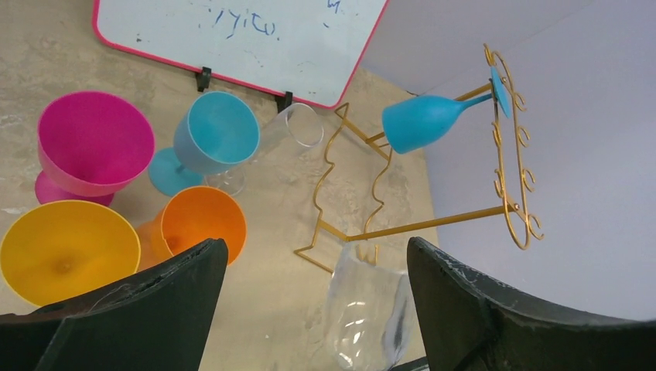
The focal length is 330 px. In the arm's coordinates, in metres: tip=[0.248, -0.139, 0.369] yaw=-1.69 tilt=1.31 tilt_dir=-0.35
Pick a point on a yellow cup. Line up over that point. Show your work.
Yellow cup: pixel (71, 249)
Spot straight below the gripper: (129, 295)
Gap right in the picture ≈ -0.072 m
Gap up in the picture ≈ 0.035 m
Picture right, in the arm's axes = (cos(yaw), sin(yaw)) = (cos(-1.69), sin(-1.69)) = (-0.119, -0.993)
Picture up, in the arm's axes = (-sin(yaw), cos(yaw)) = (0.993, -0.119)
Move = gap right * picture right + gap up * picture up = -0.072 * (-0.119, -0.993) + 0.035 * (0.993, -0.119) = (0.043, 0.067) m
New position = tip + move = (0.248, -0.139) + (0.043, 0.067) = (0.291, -0.072) m
Length of the move = sqrt(0.043^2 + 0.067^2) = 0.080 m
Already lined up (within 0.02 m)? 0.080 >= 0.02, so no
